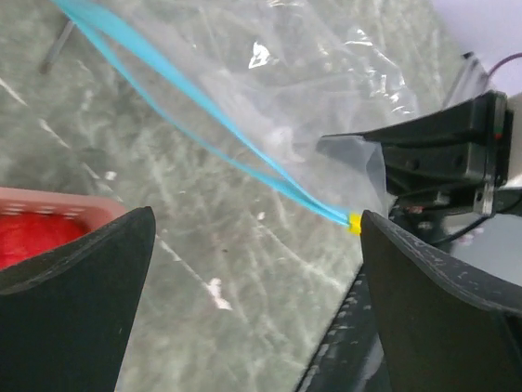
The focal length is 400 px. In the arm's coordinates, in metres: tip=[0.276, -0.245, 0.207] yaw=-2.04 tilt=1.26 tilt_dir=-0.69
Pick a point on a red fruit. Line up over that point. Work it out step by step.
Red fruit: pixel (19, 236)
Where the gripper would land: (120, 255)
Gap right in the image ≈ -0.070 m
Gap up in the image ≈ 0.001 m
Image right, in the arm's axes = (cos(yaw), sin(yaw)) = (cos(-2.04), sin(-2.04)) = (-0.452, -0.892)
Image up, in the arm's axes = (-sin(yaw), cos(yaw)) = (0.892, -0.452)
Move = gap right × image right + gap up × image up = -0.070 × (-0.452, -0.892) + 0.001 × (0.892, -0.452) = (0.033, 0.062) m
Target = tip + move = (0.276, -0.245) + (0.033, 0.062) = (0.309, -0.183) m
Distance to move = √(0.033² + 0.062²) = 0.070 m
Lined up to begin with (within 0.02 m)? 0.070 ≥ 0.02, so no
